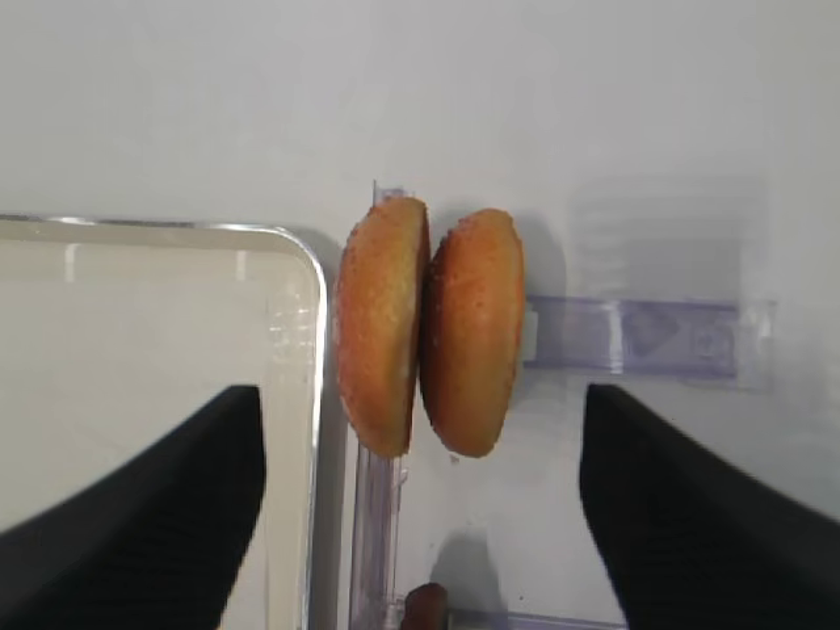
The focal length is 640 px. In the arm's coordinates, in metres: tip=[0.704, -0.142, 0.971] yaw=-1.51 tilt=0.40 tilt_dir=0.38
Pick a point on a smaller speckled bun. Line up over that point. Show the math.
Smaller speckled bun: at (474, 295)
Spot straight below the gripper: (454, 371)
Offset right in the picture ~ 0.007 m
Offset up in the picture ~ 0.025 m
Picture right, in the arm's axes = (cos(yaw), sin(yaw)) = (cos(-1.51), sin(-1.51)) = (0.061, -0.998)
Picture up, in the arm's axes = (-sin(yaw), cos(yaw)) = (0.998, 0.061)
Move = offset right * picture right + offset up * picture up = 0.007 * (0.061, -0.998) + 0.025 * (0.998, 0.061) = (0.025, -0.005) m
Goal = tip + move = (0.704, -0.142) + (0.025, -0.005) = (0.729, -0.147) m
Distance to move = sqrt(0.025**2 + (-0.005)**2) = 0.025 m
Already lined up (within 0.02 m)? 0.025 >= 0.02, so no
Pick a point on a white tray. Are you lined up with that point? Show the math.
White tray: at (133, 320)
Spot straight below the gripper: (454, 371)
Offset right in the picture ~ -0.165 m
Offset up in the picture ~ 0.011 m
Picture right, in the arm's axes = (cos(yaw), sin(yaw)) = (cos(-1.51), sin(-1.51)) = (0.061, -0.998)
Picture up, in the arm's axes = (-sin(yaw), cos(yaw)) = (0.998, 0.061)
Move = offset right * picture right + offset up * picture up = -0.165 * (0.061, -0.998) + 0.011 * (0.998, 0.061) = (0.001, 0.165) m
Goal = tip + move = (0.704, -0.142) + (0.001, 0.165) = (0.705, 0.023) m
Distance to move = sqrt(0.001**2 + 0.165**2) = 0.165 m
Lined up (within 0.02 m)? 0.165 >= 0.02, so no
